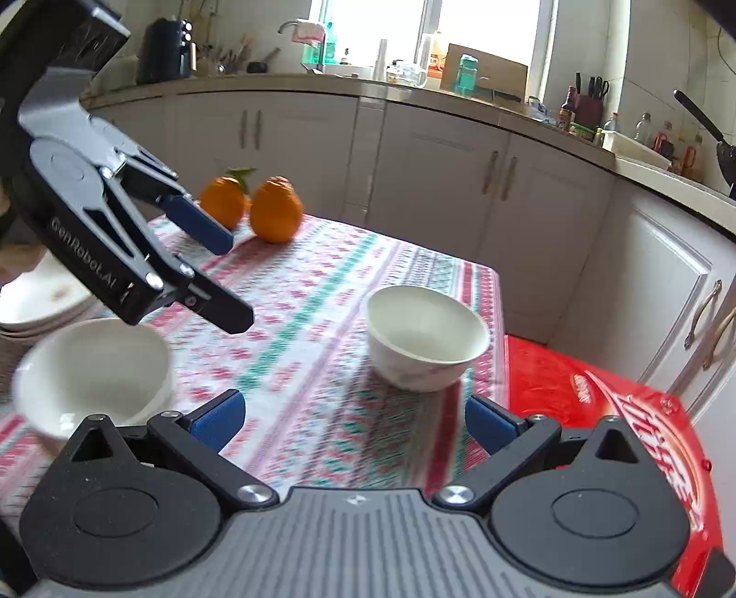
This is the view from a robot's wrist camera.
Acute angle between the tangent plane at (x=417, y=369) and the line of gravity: 16 degrees
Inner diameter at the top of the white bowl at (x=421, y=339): 0.103 m
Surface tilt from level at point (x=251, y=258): 0 degrees
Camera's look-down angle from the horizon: 31 degrees
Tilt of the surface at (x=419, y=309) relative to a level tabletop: 55 degrees
